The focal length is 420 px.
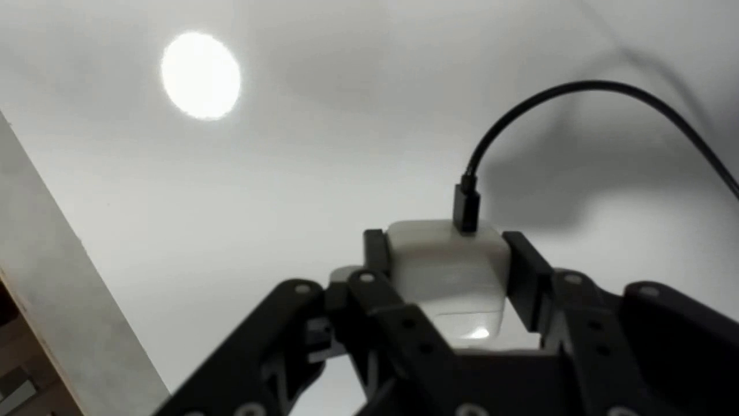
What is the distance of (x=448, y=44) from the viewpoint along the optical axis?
214 millimetres

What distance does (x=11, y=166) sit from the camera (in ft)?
1.01

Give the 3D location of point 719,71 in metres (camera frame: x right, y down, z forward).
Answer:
(0.167, -0.066, 0.204)

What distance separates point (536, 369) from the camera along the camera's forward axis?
9.1 cm

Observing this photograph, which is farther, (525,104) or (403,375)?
(525,104)

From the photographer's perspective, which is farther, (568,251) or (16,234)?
(16,234)

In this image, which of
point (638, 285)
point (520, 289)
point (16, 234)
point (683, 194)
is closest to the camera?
point (638, 285)

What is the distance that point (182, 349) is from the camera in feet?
1.03

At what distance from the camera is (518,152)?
0.23 meters

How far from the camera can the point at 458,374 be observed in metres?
0.08

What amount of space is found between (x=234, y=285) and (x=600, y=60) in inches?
9.95

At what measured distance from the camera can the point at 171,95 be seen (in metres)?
0.24

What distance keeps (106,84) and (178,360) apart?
0.657 ft

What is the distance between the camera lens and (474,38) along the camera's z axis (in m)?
0.21

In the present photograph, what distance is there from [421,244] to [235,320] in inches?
7.59

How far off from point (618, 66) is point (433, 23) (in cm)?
9.3

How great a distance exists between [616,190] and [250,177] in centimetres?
20.8

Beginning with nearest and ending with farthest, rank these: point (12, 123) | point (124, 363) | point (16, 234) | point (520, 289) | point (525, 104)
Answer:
point (520, 289) < point (525, 104) < point (12, 123) < point (16, 234) < point (124, 363)

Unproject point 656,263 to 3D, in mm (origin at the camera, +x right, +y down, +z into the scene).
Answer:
(164, 31, 243)

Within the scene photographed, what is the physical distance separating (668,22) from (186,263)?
304 mm

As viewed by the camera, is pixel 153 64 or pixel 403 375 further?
pixel 153 64

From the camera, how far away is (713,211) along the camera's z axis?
22.8 centimetres

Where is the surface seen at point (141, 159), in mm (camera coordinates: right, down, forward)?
(-141, -31, 260)
